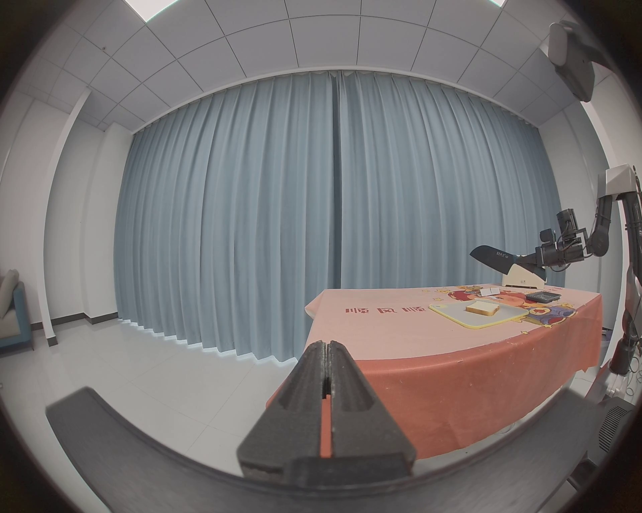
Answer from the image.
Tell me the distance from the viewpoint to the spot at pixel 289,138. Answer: 1.31 m or so.
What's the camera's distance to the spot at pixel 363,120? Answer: The depth is 1.22 m.
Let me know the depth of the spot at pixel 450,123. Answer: About 1.20 m.
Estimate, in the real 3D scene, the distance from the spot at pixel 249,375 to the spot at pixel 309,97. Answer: Close to 2.44 m.
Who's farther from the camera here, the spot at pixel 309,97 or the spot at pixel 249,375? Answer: The spot at pixel 309,97 is farther.
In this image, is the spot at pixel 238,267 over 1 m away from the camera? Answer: Yes.
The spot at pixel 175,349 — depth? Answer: The depth is 1.22 m.
